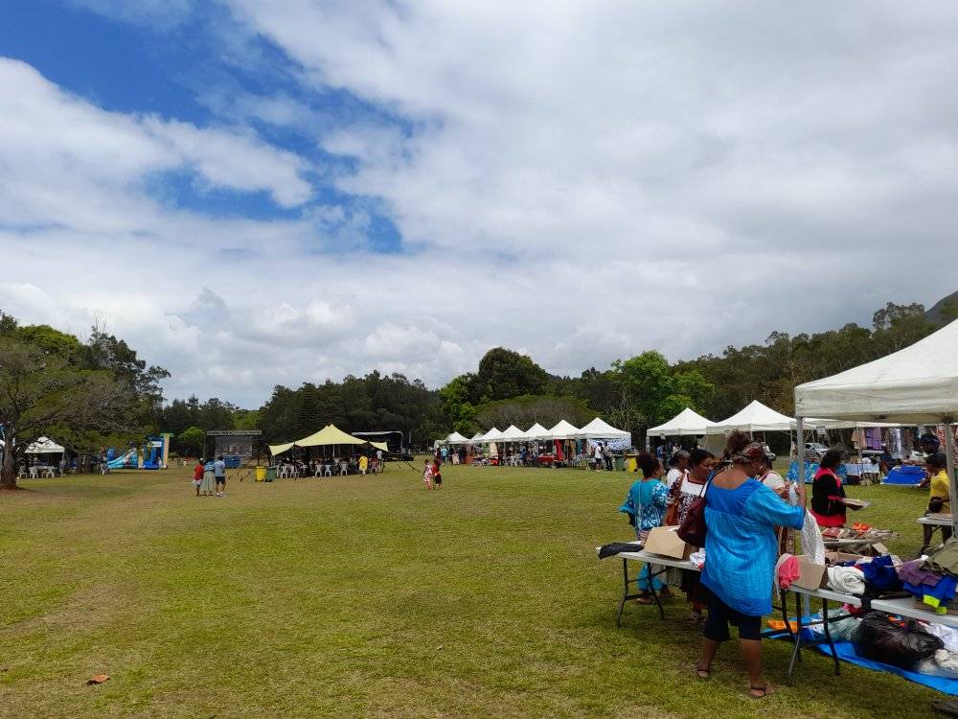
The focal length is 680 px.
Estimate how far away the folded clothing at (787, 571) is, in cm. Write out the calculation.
Opposite edges: (787, 553), (787, 589)
Physical size ≈ 24.5 cm
Size in pixels = 589 − 553 = 36 px
Depth = focal length × physical size ÷ size in pixels = 680 × 24.5 ÷ 36 = 462.8 cm
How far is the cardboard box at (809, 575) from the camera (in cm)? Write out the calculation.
Opposite edges: (806, 556), (806, 589)
Physical size ≈ 21.8 cm
Size in pixels = 589 − 556 = 33 px
Depth = focal length × physical size ÷ size in pixels = 680 × 21.8 ÷ 33 = 449.2 cm
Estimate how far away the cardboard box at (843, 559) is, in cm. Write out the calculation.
Opposite edges: (825, 556), (862, 557)
Physical size ≈ 29.8 cm
Size in pixels = √((862 − 825)² + (557 − 556)²) = 37 px
Depth = focal length × physical size ÷ size in pixels = 680 × 29.8 ÷ 37 = 547.7 cm
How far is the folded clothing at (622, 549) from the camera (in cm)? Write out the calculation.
Opposite edges: (597, 553), (642, 543)
Physical size ≈ 39.6 cm
Size in pixels = √((642 − 597)² + (553 − 543)²) = 46 px
Depth = focal length × physical size ÷ size in pixels = 680 × 39.6 ÷ 46 = 585.4 cm
